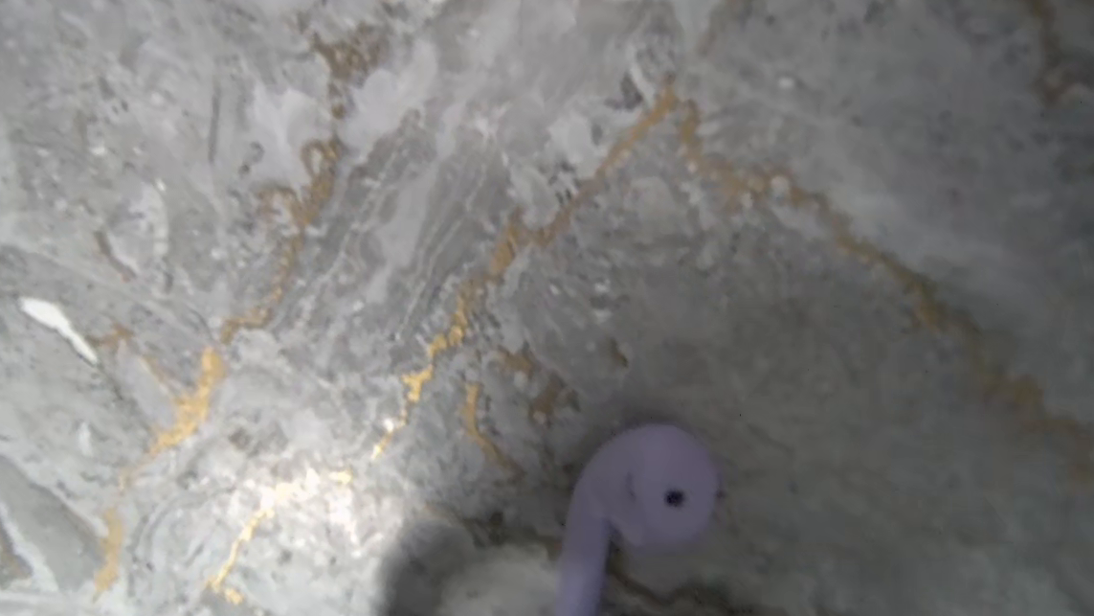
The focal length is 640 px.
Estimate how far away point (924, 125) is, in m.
0.082
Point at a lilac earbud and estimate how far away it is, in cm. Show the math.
Position in the image: (648, 485)
Edge pixels: (558, 573), (702, 445)
Size in the image = √((702 - 558)² + (573 - 445)²) = 193 px
Actual size ≈ 2.8 cm
Depth = focal length × actual size / size in the image = 640 × 2.8 / 193 = 9.3 cm
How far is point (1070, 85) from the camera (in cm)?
7.9
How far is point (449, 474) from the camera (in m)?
0.097
